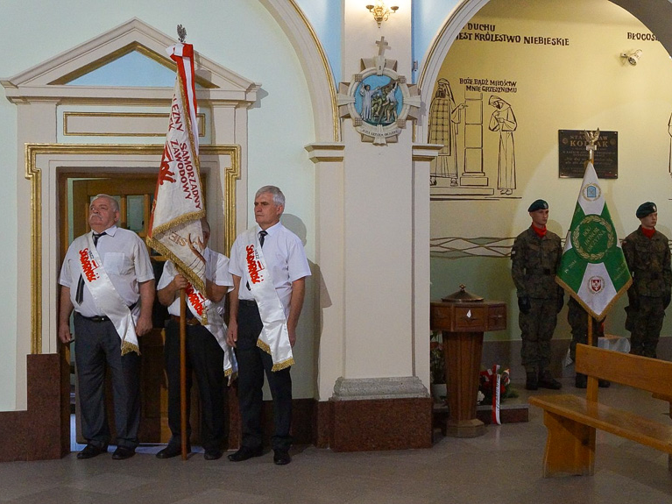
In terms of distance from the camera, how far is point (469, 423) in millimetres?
6009

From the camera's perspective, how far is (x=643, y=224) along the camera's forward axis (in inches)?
336

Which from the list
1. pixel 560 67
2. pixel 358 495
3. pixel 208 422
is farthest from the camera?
pixel 560 67

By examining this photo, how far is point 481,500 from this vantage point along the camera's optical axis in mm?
4472

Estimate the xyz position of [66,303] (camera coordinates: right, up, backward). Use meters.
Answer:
(-1.75, -0.34, -5.48)

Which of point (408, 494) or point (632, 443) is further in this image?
point (632, 443)

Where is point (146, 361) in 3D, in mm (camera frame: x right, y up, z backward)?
(-1326, -767, -5918)

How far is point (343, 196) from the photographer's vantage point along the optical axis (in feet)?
18.5

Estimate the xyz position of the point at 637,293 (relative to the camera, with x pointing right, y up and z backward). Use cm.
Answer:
(304, -41, -856)

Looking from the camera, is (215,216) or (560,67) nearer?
(215,216)

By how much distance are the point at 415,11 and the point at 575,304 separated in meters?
3.70

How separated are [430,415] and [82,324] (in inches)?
92.6

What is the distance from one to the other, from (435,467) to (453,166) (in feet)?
13.5

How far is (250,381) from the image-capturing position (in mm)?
5331

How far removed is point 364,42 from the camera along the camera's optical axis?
18.6ft

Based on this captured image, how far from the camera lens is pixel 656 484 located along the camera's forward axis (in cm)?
479

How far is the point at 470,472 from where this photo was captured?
5051 millimetres

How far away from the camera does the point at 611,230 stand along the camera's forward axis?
7.62 meters

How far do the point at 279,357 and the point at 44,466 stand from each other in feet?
5.26

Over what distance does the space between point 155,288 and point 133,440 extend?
39.6 inches

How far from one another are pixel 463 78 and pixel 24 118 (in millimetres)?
4714

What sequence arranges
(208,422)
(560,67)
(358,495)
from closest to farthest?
(358,495)
(208,422)
(560,67)

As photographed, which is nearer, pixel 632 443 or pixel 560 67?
pixel 632 443
